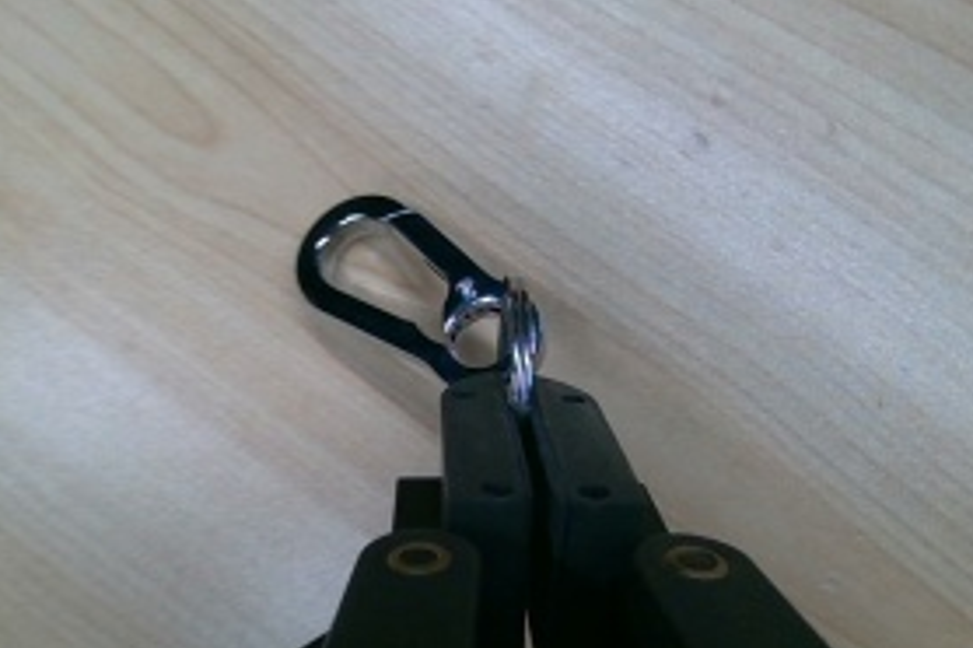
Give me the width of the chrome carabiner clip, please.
20 millimeters

